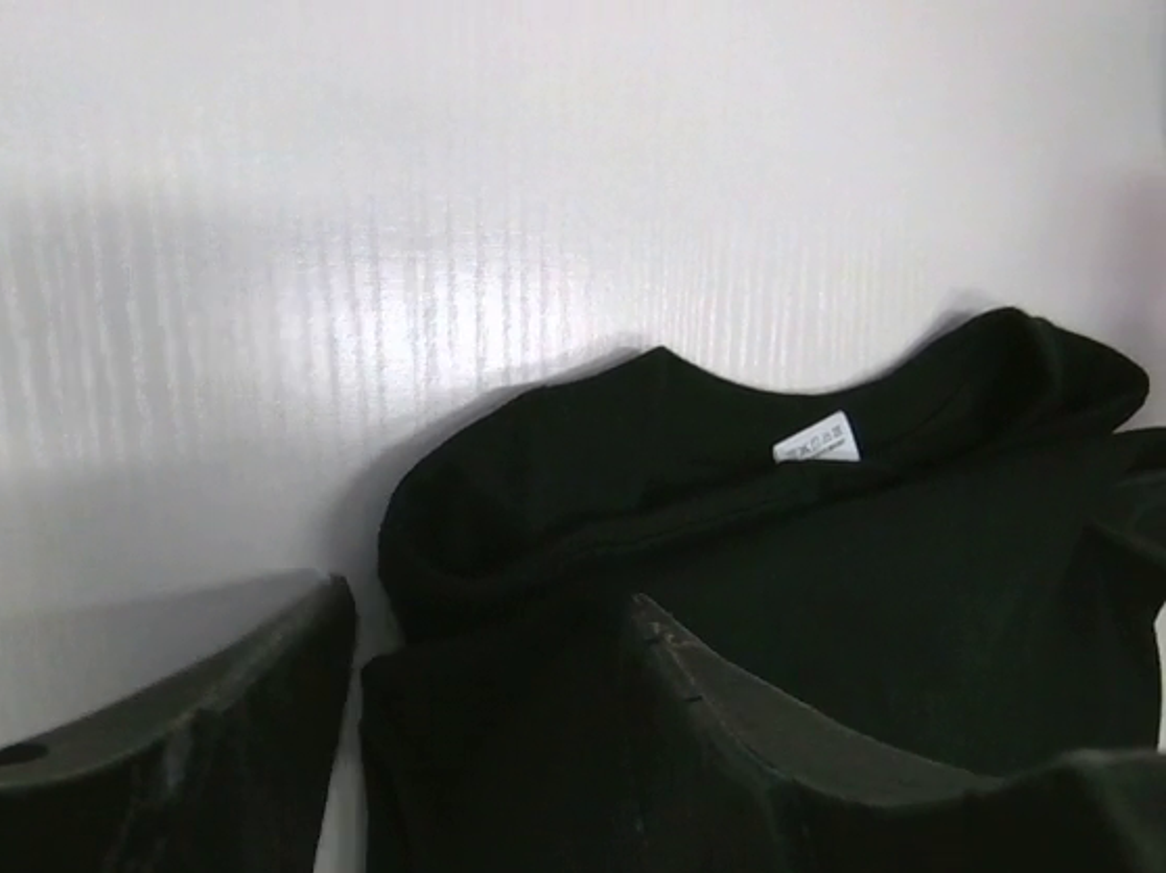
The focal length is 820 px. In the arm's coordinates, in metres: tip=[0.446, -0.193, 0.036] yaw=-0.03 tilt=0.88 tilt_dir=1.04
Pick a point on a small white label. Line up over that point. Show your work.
Small white label: pixel (815, 443)
Going straight down, the gripper lands at: (465, 613)
Offset right in the picture ~ 0.101 m
Offset up in the picture ~ 0.029 m
Picture right, in the arm's axes = (cos(yaw), sin(yaw)) = (cos(-0.03), sin(-0.03)) = (1.000, -0.030)
Picture up, in the arm's axes = (-sin(yaw), cos(yaw)) = (0.030, 1.000)
Move = offset right * picture right + offset up * picture up = 0.101 * (1.000, -0.030) + 0.029 * (0.030, 1.000) = (0.102, 0.026) m
Goal = tip + move = (0.446, -0.193) + (0.102, 0.026) = (0.548, -0.167) m
Distance to move = sqrt(0.102**2 + 0.026**2) = 0.105 m
Lined up before the move (within 0.02 m)? 0.105 >= 0.02, so no
